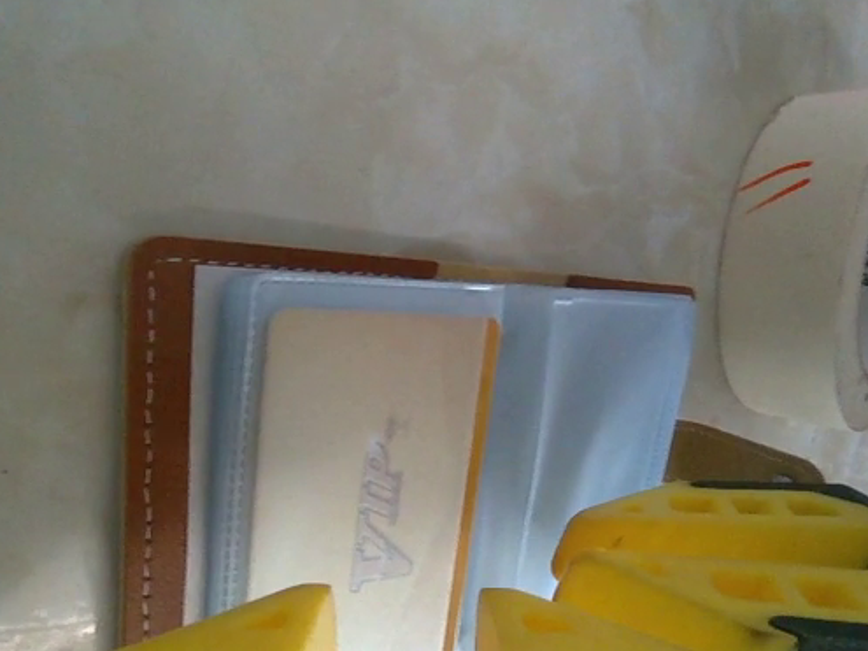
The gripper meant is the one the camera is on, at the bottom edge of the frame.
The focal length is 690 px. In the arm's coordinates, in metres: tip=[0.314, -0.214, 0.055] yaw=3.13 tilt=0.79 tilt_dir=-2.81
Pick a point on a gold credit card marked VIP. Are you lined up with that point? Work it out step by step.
Gold credit card marked VIP: pixel (362, 450)
Spot straight below the gripper: (287, 549)
Offset right in the image ≈ 0.015 m
Offset up in the image ≈ 0.014 m
Image right, in the arm's axes = (cos(yaw), sin(yaw)) = (cos(3.13), sin(3.13)) = (-1.000, 0.012)
Image up, in the arm's axes = (-sin(yaw), cos(yaw)) = (-0.012, -1.000)
Move = offset right · image right + offset up · image up = 0.015 · (-1.000, 0.012) + 0.014 · (-0.012, -1.000) = (-0.015, -0.014) m
Target = tip + move = (0.314, -0.214) + (-0.015, -0.014) = (0.299, -0.228) m
Distance to move = √((-0.015)² + (-0.014)²) = 0.021 m
Lined up (within 0.02 m)? 0.021 ≥ 0.02, so no
